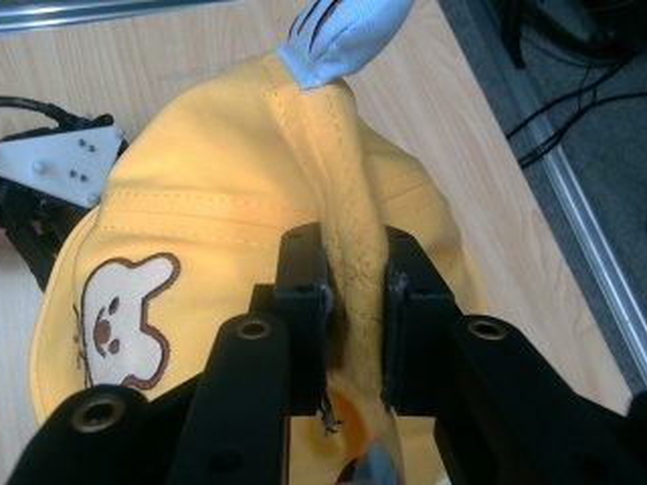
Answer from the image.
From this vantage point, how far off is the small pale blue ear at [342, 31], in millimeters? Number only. 92
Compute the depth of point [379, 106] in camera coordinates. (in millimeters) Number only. 469
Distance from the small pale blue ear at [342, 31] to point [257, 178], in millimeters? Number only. 47
